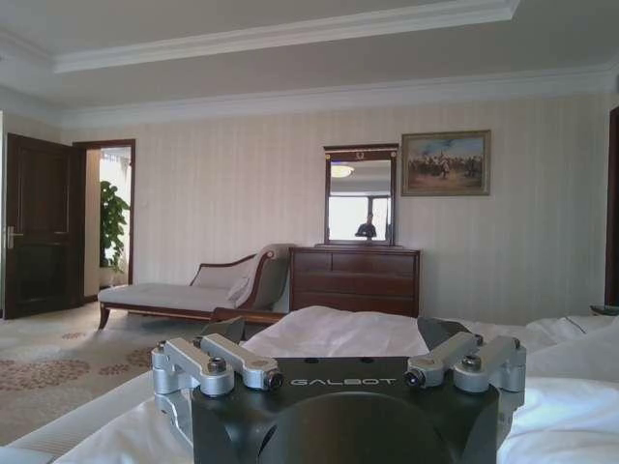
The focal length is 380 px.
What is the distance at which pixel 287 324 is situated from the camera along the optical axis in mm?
1533

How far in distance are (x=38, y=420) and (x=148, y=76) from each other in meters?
2.898

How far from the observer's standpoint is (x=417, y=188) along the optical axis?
357.3 centimetres

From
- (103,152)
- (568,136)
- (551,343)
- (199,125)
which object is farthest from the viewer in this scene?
(103,152)

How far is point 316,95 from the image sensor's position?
3816mm

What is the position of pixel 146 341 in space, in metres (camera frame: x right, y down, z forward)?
(-1.403, 0.901, 3.255)

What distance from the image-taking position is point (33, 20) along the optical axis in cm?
283.7

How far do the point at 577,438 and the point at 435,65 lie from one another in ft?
11.026

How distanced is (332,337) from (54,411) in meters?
1.694

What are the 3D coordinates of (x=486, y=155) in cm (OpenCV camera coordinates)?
(158.8, -73.3, 341.5)

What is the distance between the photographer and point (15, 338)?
10.682ft

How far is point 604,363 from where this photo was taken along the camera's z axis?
0.635m

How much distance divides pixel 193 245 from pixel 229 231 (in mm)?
451

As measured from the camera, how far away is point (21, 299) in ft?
13.055

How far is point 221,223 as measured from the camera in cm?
408.4

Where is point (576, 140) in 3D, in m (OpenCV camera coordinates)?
(2.279, -0.821, 3.236)

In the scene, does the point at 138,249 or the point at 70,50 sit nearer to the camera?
the point at 70,50

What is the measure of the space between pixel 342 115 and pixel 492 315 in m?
2.340

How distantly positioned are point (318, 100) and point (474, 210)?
1837mm

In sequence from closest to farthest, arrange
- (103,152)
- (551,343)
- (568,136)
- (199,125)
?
1. (551,343)
2. (568,136)
3. (199,125)
4. (103,152)

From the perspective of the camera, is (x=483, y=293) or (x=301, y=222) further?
(x=301, y=222)

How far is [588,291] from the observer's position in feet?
10.513
